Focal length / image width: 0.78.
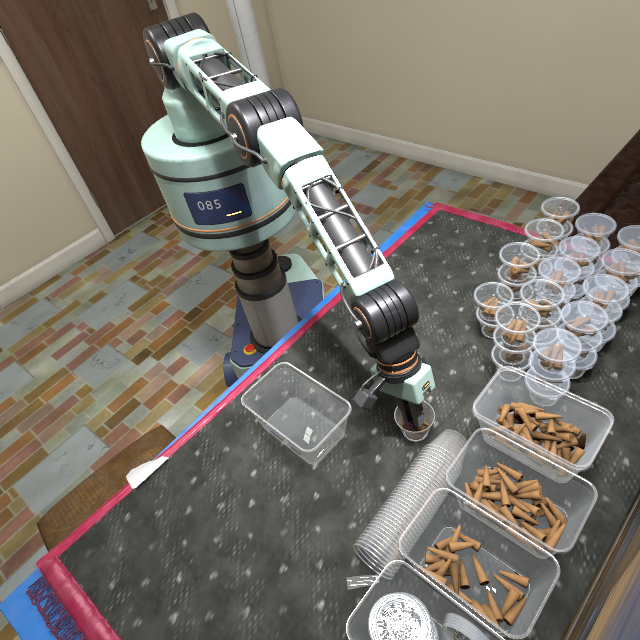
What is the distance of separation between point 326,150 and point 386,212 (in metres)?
0.828

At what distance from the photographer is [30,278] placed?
257.5 cm

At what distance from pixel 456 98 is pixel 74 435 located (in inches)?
89.94

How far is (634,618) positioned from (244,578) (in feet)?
2.109

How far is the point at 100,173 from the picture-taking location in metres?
2.637

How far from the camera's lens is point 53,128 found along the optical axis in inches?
93.61

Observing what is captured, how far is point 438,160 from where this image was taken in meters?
2.768

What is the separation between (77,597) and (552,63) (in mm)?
2386

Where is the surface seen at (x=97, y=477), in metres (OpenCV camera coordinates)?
(-0.540, 0.382, 1.219)

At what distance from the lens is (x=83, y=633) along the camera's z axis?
723 millimetres

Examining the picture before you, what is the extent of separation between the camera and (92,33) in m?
2.348

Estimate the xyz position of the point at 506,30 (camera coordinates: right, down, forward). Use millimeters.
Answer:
(788, -1223, 2122)

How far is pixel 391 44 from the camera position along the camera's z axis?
8.338 ft

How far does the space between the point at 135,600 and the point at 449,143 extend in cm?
253.9

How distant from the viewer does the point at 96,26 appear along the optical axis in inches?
92.47

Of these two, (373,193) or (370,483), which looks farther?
(373,193)

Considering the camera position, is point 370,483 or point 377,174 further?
point 377,174

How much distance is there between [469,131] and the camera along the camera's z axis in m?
2.540

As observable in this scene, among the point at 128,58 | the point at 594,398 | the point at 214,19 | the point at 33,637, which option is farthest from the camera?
the point at 214,19

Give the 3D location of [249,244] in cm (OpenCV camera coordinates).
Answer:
(-17.9, -19.2, 127.9)

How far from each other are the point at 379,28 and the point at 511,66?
0.728 meters

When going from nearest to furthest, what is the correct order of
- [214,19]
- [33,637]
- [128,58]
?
[33,637]
[128,58]
[214,19]

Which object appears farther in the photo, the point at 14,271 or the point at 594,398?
the point at 14,271
